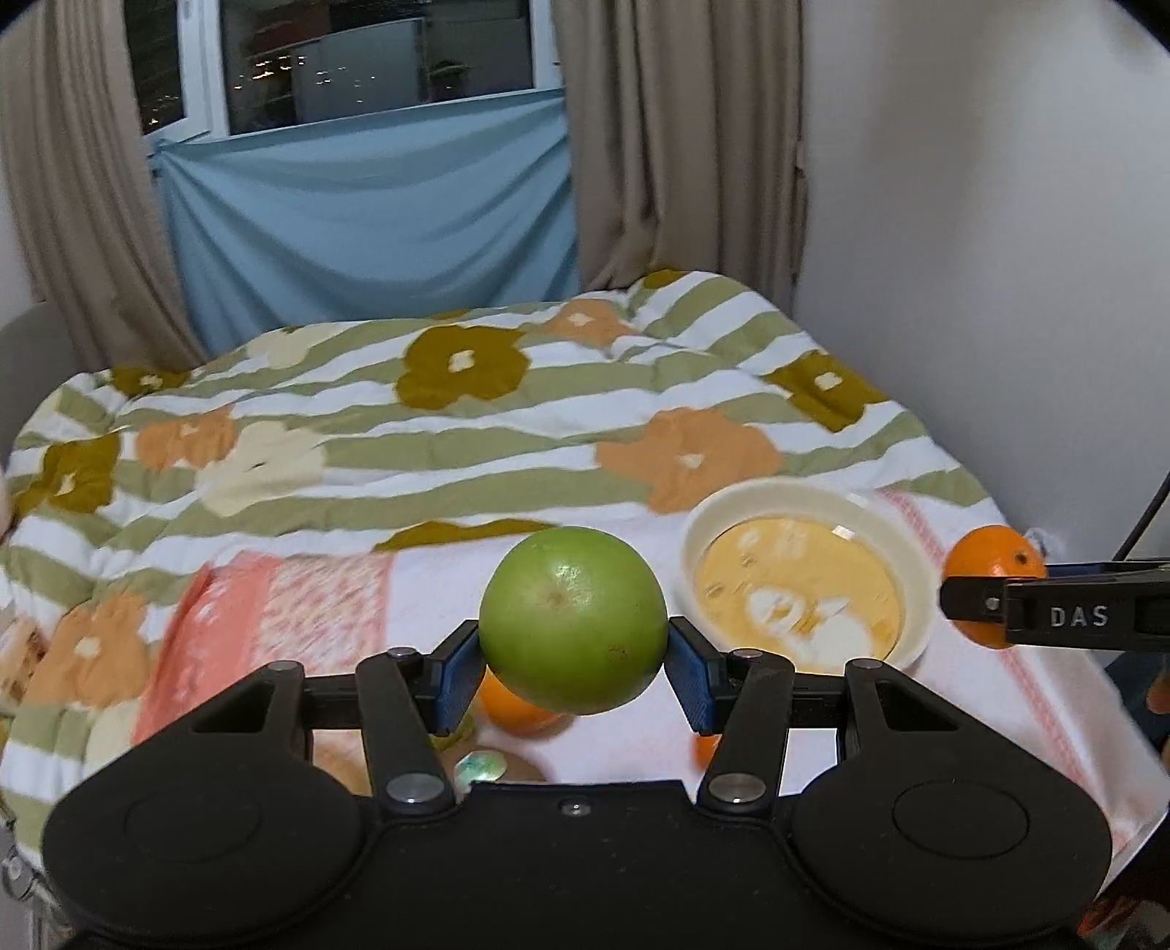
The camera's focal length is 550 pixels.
Compared with the green apple, is the small orange at (510, 717) farther from the camera or closer to it?
Farther.

Is the measured width of the green apple below 2.6 cm?
No.

To get to the plate at (777, 496), must the green apple move right or left in the picture?
Right.

Quick one: is the plate at (777, 496) farther from the lens than the small orange at (510, 717), or closer?
Farther.

